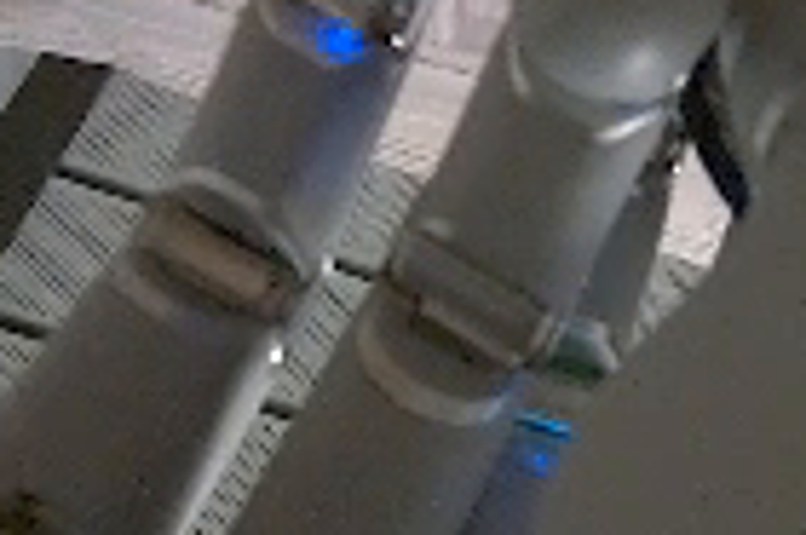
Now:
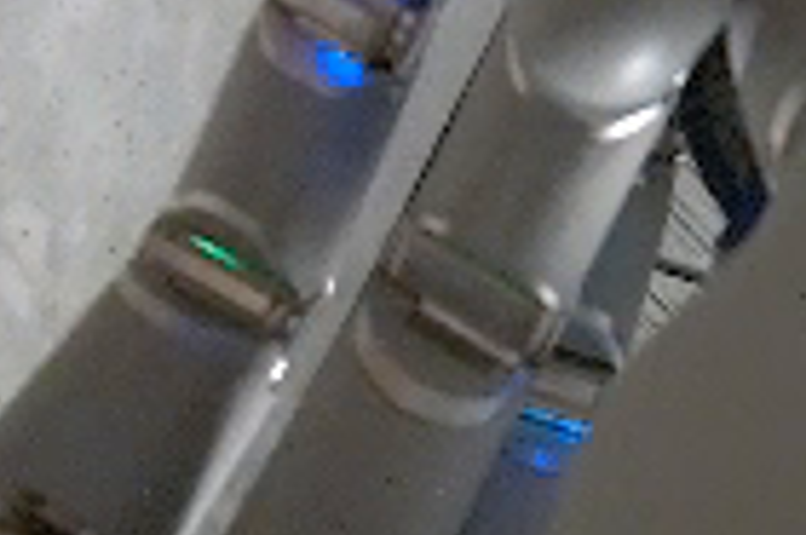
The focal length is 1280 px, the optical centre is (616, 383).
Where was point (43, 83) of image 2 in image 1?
out of view
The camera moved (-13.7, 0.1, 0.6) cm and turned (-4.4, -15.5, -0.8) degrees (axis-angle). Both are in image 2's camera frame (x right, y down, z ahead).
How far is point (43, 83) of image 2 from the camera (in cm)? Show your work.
In image 1: out of view, so can't triangulate
Depth by eye: about 72.9 cm
